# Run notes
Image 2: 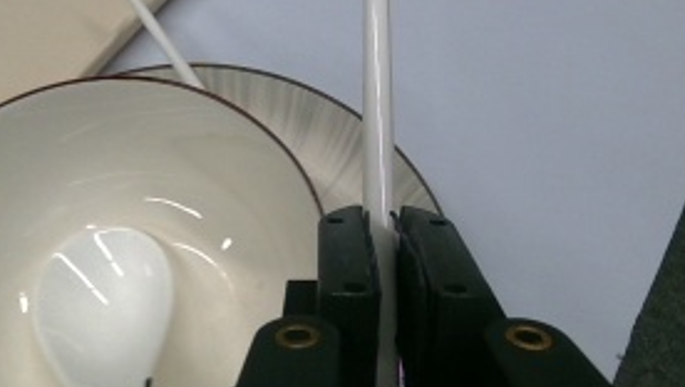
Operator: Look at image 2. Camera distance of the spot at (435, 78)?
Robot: 25.2 centimeters
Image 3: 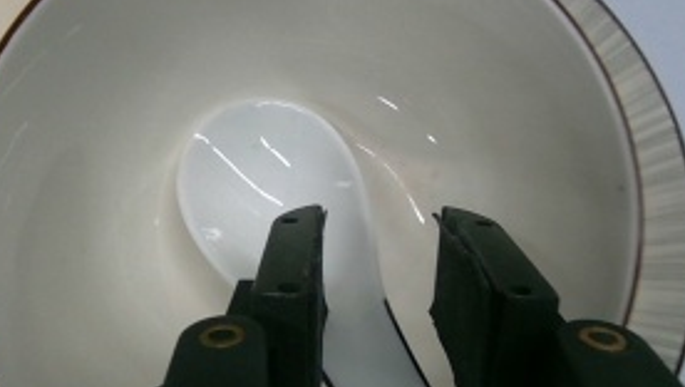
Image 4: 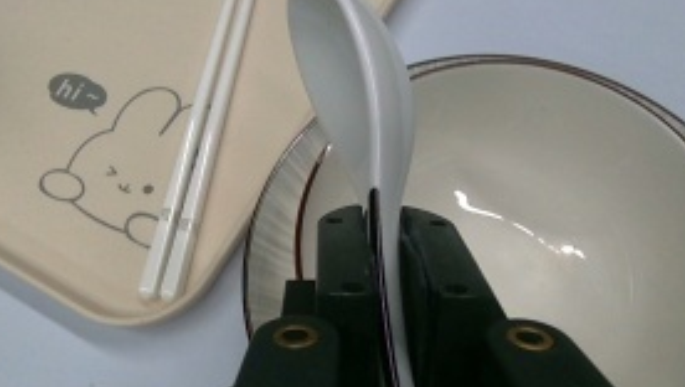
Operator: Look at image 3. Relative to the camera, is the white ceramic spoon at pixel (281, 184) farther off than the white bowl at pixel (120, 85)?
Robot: Yes
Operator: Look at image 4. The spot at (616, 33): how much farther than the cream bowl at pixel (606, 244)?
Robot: 8.2 centimeters
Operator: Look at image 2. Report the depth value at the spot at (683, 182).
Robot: 24.0 centimeters
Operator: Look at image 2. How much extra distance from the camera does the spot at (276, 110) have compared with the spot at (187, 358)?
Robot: 3.7 centimeters
